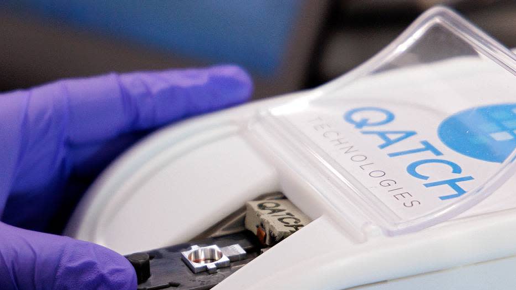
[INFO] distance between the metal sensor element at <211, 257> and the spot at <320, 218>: 0.034 metres.
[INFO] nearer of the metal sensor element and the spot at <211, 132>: The metal sensor element.
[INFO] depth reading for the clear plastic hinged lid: 0.364 metres.
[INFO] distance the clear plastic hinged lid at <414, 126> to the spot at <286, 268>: 0.082 metres.
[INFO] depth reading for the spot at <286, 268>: 0.310 metres.
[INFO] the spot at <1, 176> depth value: 0.378 metres.
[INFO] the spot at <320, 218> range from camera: 0.327 metres.
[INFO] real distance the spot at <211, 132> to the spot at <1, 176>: 0.072 metres.
